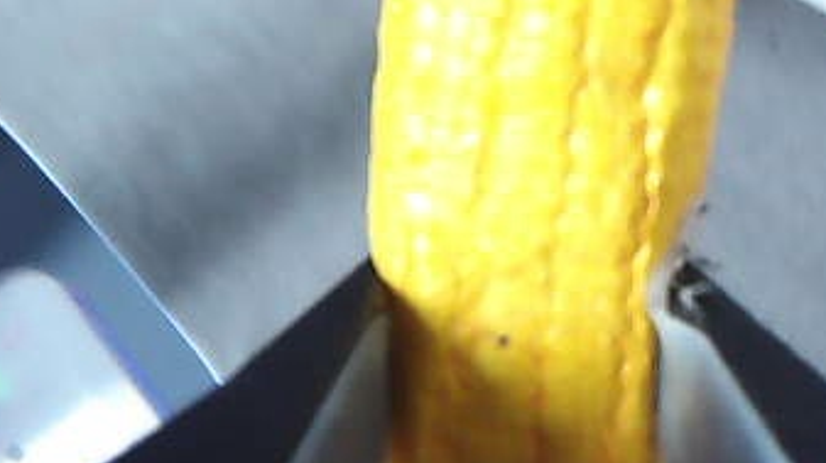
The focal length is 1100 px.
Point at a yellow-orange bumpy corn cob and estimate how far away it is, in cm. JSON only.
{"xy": [555, 101], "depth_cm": 10.9}
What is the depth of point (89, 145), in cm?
55.1
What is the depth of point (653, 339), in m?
0.12
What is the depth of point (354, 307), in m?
0.11
